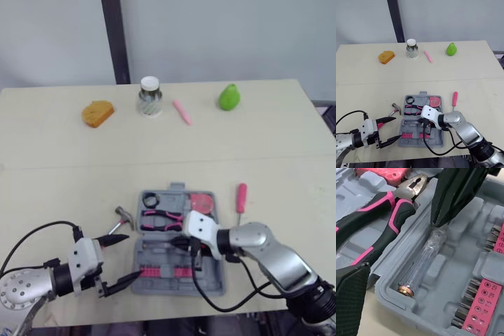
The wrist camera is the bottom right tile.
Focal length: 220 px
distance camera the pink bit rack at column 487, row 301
The camera is 16.1 cm from the pink bit rack at column 487, row 301.
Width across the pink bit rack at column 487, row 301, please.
Around 1.6 cm, I'd say.
